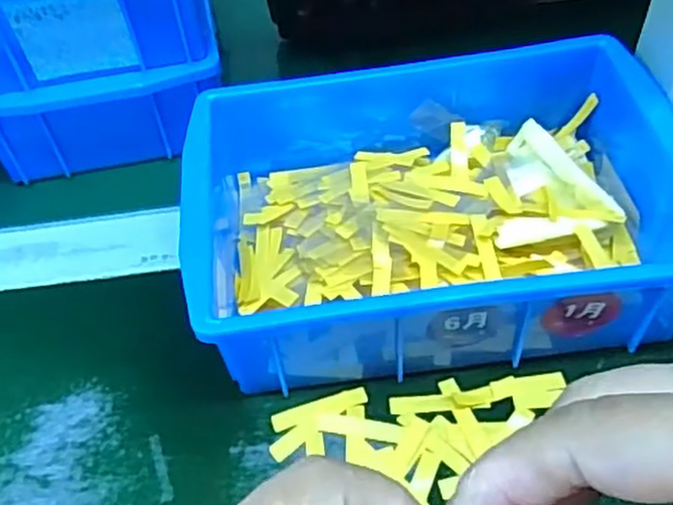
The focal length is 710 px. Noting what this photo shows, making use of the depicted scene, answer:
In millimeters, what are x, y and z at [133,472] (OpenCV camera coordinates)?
(-80, 86, 284)

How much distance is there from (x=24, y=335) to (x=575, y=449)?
0.874 feet

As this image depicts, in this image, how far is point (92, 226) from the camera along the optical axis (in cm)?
36.7

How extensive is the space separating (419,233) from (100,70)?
176 mm

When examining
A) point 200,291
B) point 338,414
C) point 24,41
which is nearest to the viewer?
point 200,291

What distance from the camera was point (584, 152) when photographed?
0.353 m

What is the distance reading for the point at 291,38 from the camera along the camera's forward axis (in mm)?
466

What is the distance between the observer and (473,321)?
27.1 centimetres

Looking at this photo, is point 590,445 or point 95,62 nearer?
point 590,445

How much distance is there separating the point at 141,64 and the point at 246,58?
211 mm

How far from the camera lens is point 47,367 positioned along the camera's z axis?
0.318 m

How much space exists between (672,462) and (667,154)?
7.30 inches

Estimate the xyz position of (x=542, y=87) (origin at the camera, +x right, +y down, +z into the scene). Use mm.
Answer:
(99, -80, 342)

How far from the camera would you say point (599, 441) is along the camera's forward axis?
5.49 inches

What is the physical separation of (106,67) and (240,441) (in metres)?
0.190

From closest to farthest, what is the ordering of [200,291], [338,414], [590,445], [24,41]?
[590,445] < [200,291] < [338,414] < [24,41]

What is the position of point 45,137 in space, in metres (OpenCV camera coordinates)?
(-0.154, -0.061, 0.370)

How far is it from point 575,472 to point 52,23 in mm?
291

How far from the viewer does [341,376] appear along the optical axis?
0.994 ft

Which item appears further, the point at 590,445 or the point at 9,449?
the point at 9,449

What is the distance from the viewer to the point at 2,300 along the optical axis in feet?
1.112

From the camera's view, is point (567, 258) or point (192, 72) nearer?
point (567, 258)

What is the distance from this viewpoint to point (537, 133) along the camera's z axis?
326 millimetres
